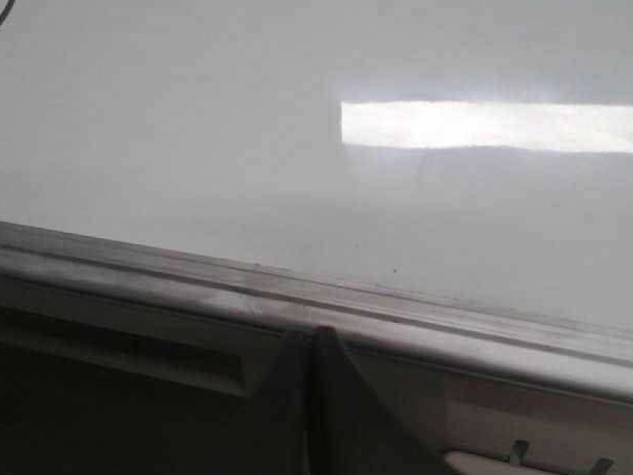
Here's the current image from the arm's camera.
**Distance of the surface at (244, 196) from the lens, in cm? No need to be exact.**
about 19 cm

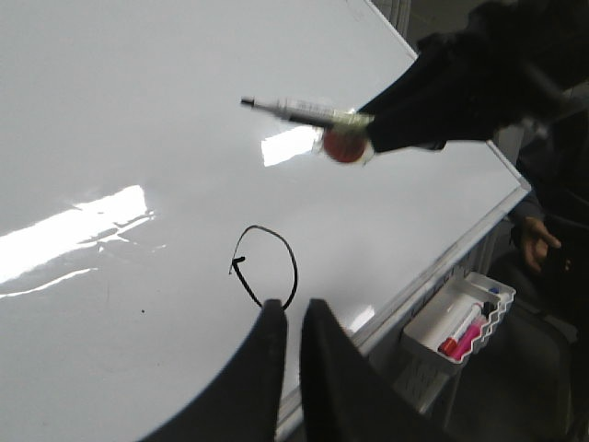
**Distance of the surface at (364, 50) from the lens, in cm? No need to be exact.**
about 72 cm

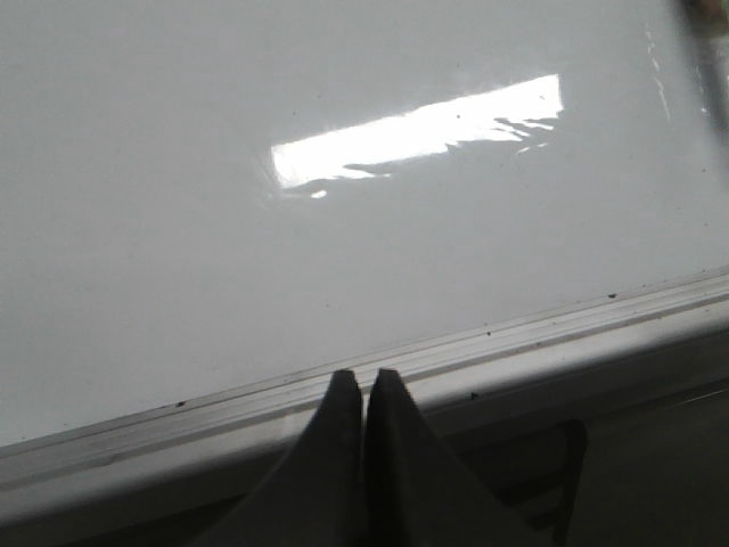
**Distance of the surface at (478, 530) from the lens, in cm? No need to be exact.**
about 6 cm

